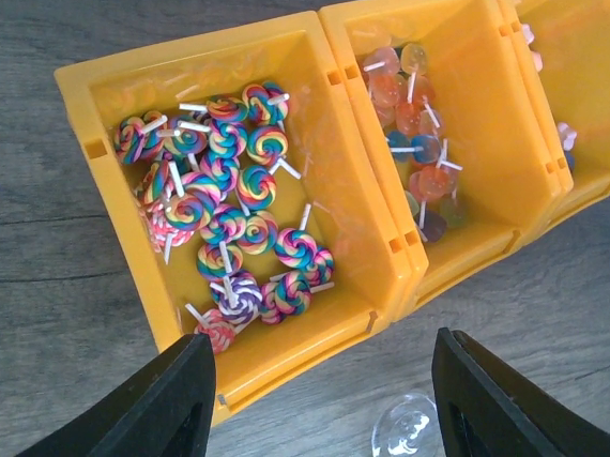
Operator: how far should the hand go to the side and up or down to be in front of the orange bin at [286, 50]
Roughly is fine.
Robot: 19 mm left and 52 mm up to line up with the orange bin at [286, 50].
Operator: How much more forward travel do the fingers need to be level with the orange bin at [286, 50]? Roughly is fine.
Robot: 157 mm forward.
